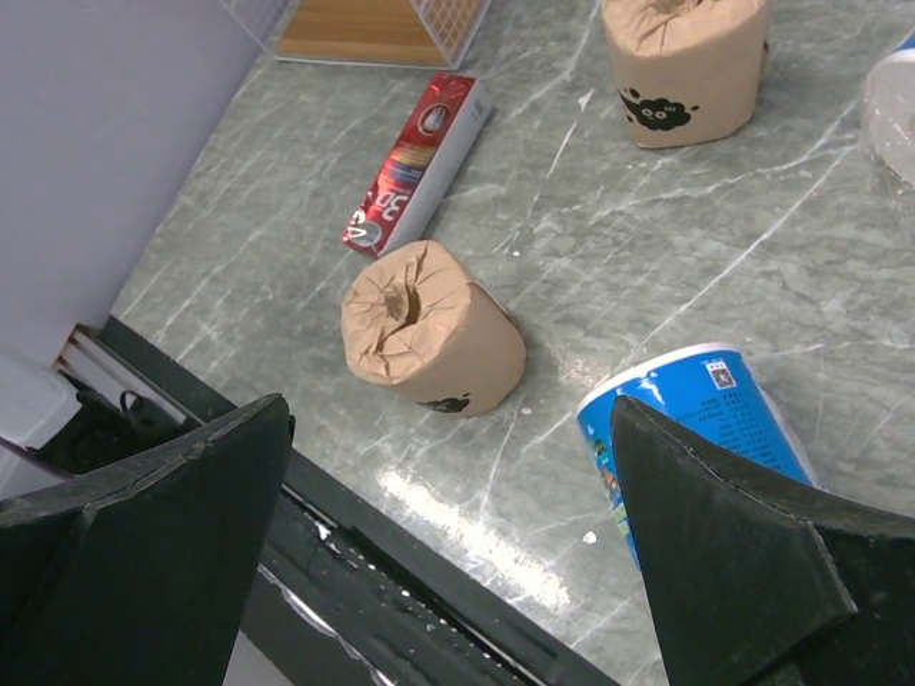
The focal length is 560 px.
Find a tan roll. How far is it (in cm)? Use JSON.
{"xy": [426, 336], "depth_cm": 37.3}
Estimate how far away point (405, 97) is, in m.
0.622
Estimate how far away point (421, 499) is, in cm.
46.8
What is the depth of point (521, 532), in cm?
42.5
